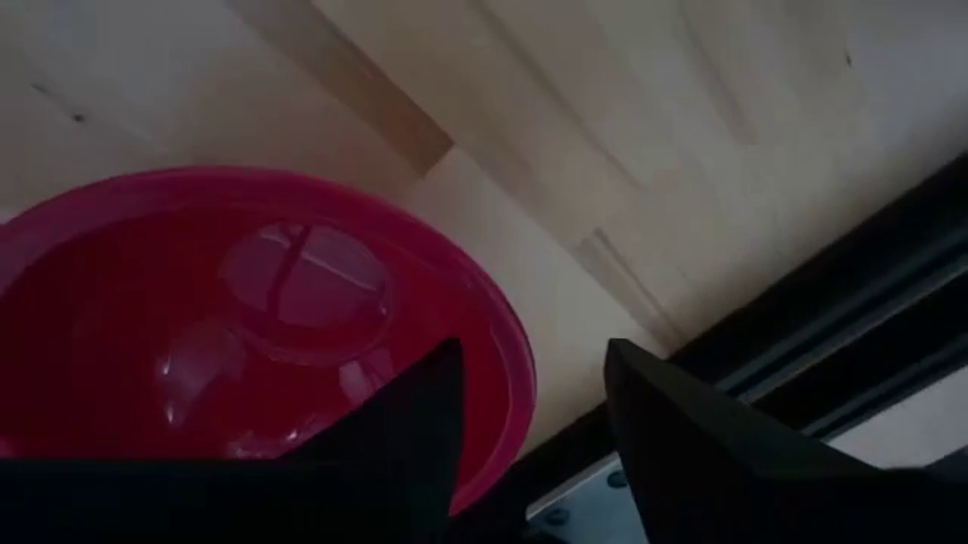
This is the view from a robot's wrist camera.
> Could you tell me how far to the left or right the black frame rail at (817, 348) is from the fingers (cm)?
The lateral move that lines the hand up with the black frame rail at (817, 348) is 10.4 centimetres right.
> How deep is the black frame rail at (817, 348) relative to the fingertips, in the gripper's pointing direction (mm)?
Looking down the gripper's axis, the fingertips are behind the black frame rail at (817, 348) by 52 millimetres.
